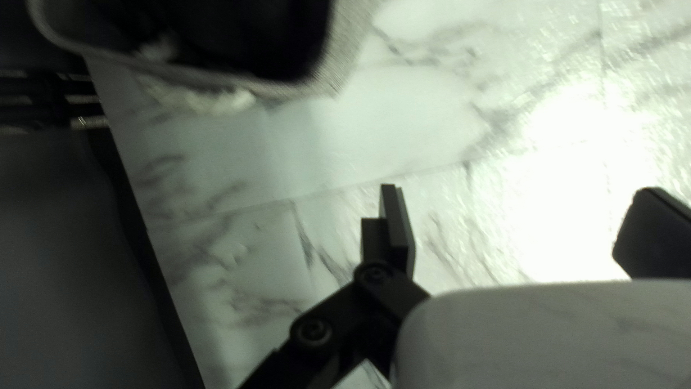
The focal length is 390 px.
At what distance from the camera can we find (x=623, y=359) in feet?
0.21

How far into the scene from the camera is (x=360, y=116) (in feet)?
1.21

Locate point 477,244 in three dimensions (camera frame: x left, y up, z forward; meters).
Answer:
(-0.133, -0.041, 0.397)

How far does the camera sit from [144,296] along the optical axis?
0.43m

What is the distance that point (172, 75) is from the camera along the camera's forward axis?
0.25m

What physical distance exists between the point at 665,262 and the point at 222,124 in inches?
13.72

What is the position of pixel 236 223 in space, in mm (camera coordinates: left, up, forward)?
(114, -21, 400)

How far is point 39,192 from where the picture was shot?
334 mm

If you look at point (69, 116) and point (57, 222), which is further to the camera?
point (69, 116)

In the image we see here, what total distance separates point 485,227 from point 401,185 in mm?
96

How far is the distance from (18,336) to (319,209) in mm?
262

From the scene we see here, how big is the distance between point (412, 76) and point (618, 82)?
187 millimetres

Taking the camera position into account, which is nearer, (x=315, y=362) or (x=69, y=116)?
(x=315, y=362)

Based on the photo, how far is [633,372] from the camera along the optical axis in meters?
0.06

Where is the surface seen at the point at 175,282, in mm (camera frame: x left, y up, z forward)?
(186, -85, 420)

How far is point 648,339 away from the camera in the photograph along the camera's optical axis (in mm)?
66

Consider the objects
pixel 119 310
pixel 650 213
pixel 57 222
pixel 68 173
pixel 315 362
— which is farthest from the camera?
pixel 119 310

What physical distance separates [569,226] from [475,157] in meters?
0.12

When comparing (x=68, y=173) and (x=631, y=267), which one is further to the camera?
(x=68, y=173)

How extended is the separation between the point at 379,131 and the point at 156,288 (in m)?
0.30

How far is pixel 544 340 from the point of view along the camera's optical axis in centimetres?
6.7

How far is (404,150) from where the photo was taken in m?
0.38

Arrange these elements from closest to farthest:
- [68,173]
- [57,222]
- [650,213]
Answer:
[650,213] < [57,222] < [68,173]
